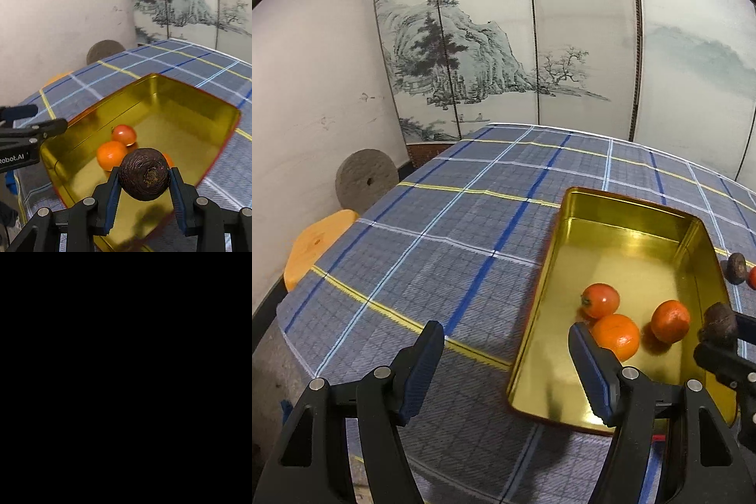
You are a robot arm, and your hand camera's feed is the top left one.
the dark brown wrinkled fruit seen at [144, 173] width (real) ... 36 millimeters.
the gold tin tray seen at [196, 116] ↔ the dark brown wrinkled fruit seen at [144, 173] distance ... 184 millimeters.
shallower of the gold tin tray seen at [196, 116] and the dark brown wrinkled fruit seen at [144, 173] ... The dark brown wrinkled fruit.
